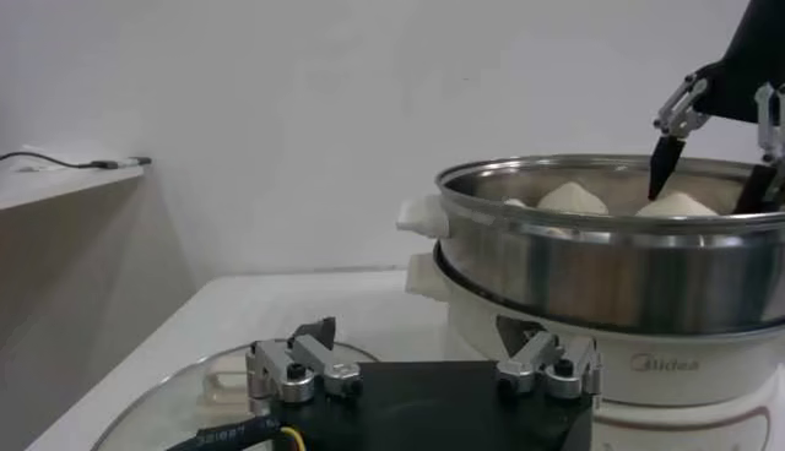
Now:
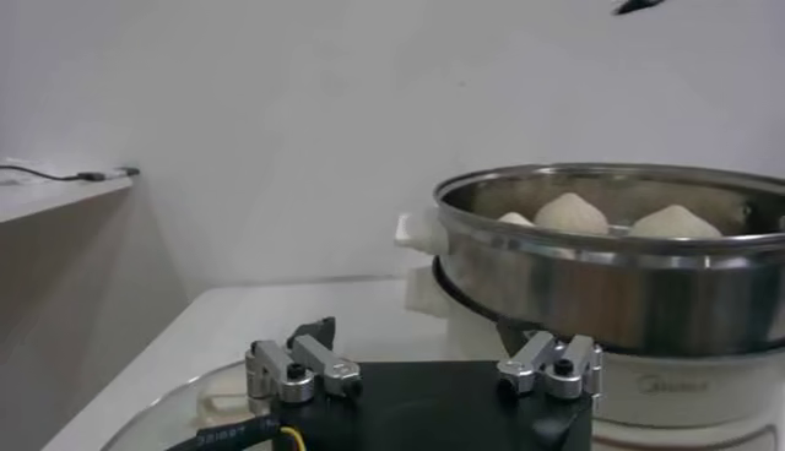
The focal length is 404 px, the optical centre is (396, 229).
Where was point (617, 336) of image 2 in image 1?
[612, 315]
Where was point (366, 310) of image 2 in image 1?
[369, 299]
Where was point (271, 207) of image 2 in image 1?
[278, 197]
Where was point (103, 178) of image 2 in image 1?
[116, 166]
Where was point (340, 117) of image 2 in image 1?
[346, 108]
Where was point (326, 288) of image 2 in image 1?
[331, 278]
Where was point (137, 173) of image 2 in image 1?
[149, 162]
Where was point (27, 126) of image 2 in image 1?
[42, 115]
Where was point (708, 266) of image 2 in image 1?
[702, 245]
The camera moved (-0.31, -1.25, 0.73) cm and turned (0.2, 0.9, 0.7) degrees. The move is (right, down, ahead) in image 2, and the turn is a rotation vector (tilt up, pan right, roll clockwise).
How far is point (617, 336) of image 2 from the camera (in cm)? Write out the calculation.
Same point in image 1: (612, 315)
Lens distortion: small
Without the rotation = (612, 315) rotated by (-0.2, -0.9, -0.7) degrees = (605, 313)
Shift in y = 313 - 336 = -23 px
Pixels from centre = 313 - 229 = 84 px
Depth = (focal length · move down - pixels from centre · move ahead) / shift = (404 · (-1.25) - 84 · 0.73) / (-23) = (-505 - 61.32) / (-23) = -566.32 / (-23) = 24.6 cm
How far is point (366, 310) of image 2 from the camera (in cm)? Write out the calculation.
Same point in image 1: (369, 299)
Lens distortion: small
Without the rotation = (369, 299) rotated by (-0.2, -0.9, -0.7) degrees = (363, 301)
Shift in y = 301 - 310 = -9 px, too small to triangulate
Estimated depth ≈ 61.5 cm
